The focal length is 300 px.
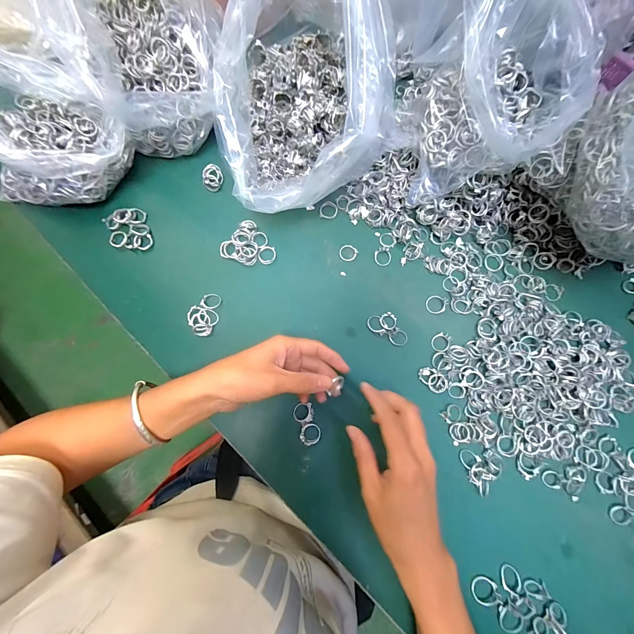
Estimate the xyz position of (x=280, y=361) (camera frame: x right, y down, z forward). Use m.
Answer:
(-0.034, 0.041, 0.278)

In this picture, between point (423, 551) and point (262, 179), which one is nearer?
point (423, 551)

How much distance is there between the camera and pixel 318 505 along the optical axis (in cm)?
31.4

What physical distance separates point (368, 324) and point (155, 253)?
0.27 meters

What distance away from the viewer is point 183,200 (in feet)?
1.26

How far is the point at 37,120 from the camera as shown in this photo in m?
0.34

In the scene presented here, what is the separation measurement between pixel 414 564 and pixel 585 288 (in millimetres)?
383

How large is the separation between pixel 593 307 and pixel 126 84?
0.62 metres

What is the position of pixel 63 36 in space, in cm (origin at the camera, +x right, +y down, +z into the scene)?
(-22.6, -24.9, 26.8)

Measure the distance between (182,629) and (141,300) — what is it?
297 mm

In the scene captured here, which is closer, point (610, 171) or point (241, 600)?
point (241, 600)

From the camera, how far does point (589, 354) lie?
0.34m

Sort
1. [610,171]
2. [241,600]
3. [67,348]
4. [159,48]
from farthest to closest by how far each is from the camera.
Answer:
1. [67,348]
2. [159,48]
3. [610,171]
4. [241,600]

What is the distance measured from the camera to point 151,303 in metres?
0.35

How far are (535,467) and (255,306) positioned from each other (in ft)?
1.18

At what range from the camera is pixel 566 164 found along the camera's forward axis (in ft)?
0.97

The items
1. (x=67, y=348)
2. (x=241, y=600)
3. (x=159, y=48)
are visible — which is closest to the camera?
(x=241, y=600)

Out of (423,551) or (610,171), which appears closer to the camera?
(423,551)

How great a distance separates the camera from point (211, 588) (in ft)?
0.61

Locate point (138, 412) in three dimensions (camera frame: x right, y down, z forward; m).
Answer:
(-0.154, 0.083, 0.260)

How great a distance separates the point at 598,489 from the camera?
32.6 cm

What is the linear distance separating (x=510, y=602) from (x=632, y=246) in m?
0.36

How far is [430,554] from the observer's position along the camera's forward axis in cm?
22.6
